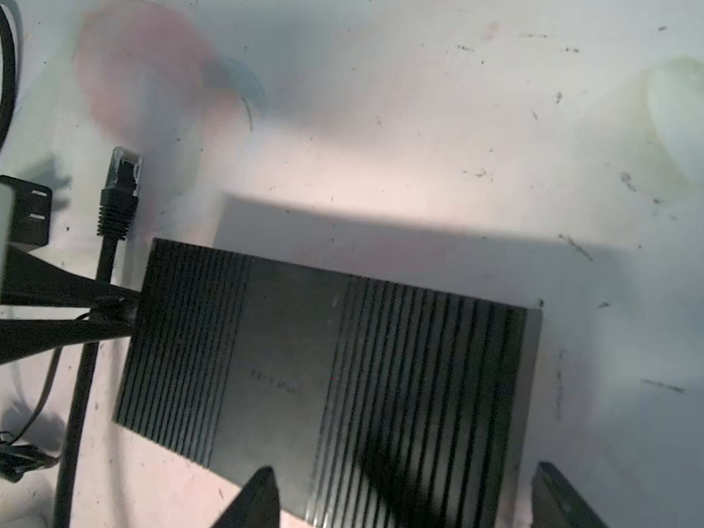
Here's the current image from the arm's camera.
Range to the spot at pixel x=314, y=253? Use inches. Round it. 6 inches.
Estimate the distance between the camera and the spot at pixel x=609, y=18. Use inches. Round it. 5 inches.
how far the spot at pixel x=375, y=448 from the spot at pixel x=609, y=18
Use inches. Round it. 5 inches.
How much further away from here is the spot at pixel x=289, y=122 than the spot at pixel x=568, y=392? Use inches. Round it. 3 inches.
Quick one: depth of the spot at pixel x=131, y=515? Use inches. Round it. 8 inches.
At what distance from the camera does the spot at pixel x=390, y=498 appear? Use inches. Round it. 4 inches.
